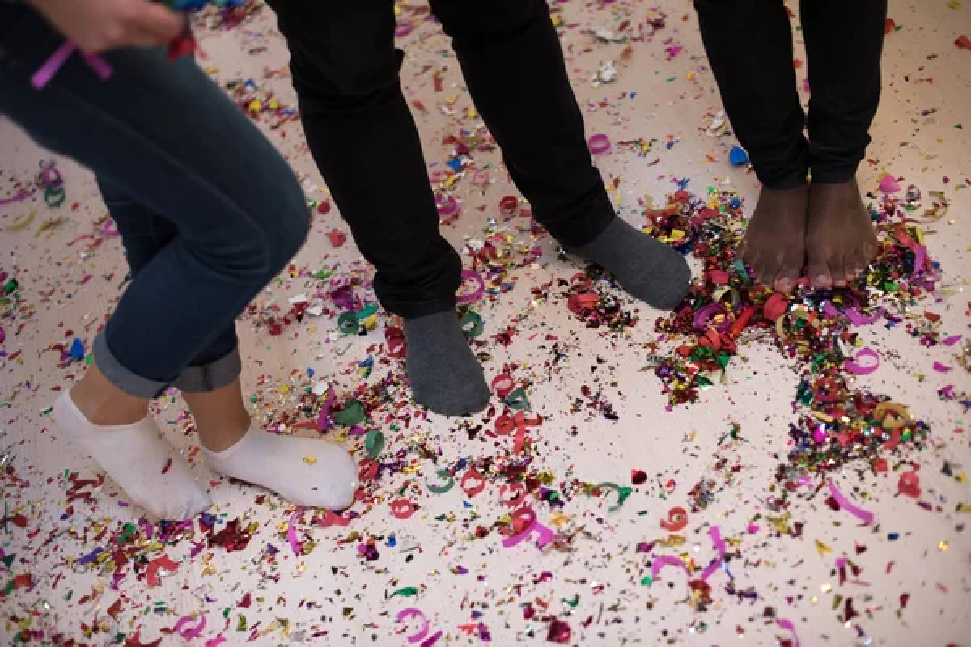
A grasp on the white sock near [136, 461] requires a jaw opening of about 0.10 meters.
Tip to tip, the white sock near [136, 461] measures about 0.24 meters.
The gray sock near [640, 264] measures 0.08 meters across.
